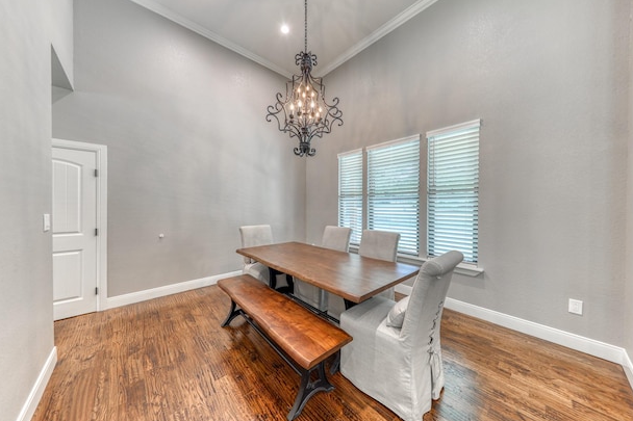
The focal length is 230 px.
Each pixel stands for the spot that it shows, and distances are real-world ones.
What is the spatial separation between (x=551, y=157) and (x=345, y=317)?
2456 millimetres

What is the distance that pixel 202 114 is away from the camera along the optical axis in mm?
3667

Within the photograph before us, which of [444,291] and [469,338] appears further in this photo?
[469,338]

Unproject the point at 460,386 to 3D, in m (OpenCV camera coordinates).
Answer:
(1.06, 1.29, 1.69)

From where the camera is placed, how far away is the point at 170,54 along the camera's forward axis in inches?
133

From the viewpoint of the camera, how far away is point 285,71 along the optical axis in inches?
181

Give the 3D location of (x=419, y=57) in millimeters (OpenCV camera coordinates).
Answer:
(1406, -2091, 3143)

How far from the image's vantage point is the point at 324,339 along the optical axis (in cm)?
150

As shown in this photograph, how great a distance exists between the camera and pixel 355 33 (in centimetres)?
363

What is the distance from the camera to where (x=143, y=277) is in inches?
125

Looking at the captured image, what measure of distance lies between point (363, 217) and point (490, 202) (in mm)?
1834

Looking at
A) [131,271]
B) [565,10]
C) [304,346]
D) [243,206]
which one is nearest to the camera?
[304,346]

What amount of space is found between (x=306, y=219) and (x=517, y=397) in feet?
13.1

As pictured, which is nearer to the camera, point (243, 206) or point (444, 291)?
point (444, 291)

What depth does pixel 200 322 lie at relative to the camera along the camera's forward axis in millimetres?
2646

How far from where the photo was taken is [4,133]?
1255 millimetres

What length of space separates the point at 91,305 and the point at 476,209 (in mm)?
4716

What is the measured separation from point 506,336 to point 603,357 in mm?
645

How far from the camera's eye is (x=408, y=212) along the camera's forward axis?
3311 mm

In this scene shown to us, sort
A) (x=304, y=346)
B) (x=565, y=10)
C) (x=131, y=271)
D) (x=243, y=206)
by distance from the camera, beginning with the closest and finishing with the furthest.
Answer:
(x=304, y=346) < (x=565, y=10) < (x=131, y=271) < (x=243, y=206)

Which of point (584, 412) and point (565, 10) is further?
point (565, 10)

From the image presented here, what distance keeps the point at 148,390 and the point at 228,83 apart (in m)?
4.11

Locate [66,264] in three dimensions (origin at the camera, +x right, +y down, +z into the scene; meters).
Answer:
(-2.87, 0.62, 2.71)
